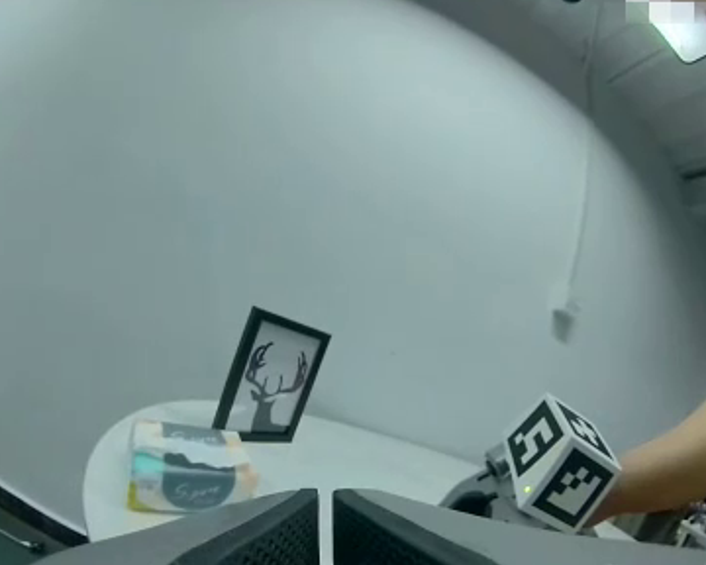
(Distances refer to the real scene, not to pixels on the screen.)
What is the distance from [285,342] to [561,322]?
95.4 centimetres

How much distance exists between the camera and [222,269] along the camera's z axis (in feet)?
2.280

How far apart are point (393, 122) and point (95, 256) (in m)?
0.900

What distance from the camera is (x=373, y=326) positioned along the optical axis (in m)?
0.762

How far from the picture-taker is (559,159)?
1005 mm

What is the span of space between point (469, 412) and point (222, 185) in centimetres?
93.3

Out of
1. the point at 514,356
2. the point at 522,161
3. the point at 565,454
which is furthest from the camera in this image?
the point at 522,161

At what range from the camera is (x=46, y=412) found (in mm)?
522

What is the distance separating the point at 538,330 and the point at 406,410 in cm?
51.5

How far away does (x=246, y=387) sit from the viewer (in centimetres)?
39.0

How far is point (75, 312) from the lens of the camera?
1.941 ft

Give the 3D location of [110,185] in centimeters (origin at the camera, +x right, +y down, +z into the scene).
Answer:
(-63.8, -29.6, 65.8)

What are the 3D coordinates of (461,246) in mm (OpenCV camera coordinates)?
(311, -109, 851)

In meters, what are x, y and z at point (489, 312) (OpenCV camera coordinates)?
(0.404, 0.079, 0.850)

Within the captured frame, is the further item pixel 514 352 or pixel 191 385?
pixel 514 352

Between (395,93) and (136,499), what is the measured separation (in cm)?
108.0

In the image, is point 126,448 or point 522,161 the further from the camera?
point 522,161

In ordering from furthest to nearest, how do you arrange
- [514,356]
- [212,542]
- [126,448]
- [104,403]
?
[514,356] > [104,403] > [126,448] > [212,542]

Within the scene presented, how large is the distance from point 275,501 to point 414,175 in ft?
2.869

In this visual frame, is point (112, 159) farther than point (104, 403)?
Yes

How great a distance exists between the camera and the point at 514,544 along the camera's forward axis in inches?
2.10

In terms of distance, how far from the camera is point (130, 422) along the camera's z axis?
29.5 centimetres

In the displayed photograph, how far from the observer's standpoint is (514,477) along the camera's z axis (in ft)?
0.614
